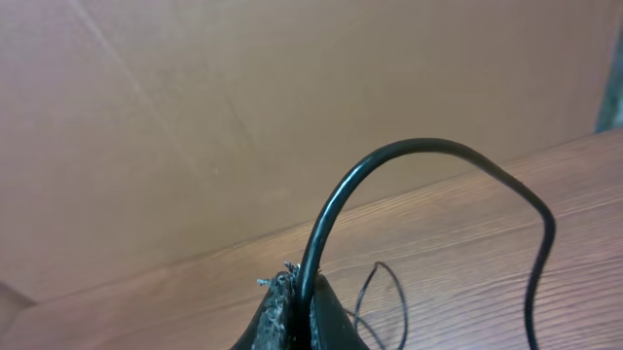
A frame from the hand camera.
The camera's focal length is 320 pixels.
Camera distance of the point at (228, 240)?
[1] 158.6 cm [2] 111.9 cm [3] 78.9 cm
3
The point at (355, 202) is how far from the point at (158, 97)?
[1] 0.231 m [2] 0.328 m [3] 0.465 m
3
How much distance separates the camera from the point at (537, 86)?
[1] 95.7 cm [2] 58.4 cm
2
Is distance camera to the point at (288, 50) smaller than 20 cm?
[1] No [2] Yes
1
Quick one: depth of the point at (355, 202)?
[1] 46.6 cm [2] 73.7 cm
2
